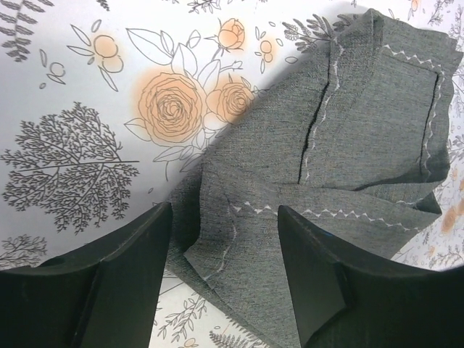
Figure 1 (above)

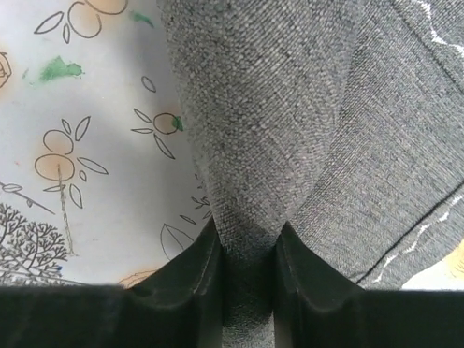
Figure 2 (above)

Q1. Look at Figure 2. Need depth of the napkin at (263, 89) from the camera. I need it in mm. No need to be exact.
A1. 84

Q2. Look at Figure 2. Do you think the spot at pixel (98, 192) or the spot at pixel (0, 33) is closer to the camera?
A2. spot at pixel (0, 33)

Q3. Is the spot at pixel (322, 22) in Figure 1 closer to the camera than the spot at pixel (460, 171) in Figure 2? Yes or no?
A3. no

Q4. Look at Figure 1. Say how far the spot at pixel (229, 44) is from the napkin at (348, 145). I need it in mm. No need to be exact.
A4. 136

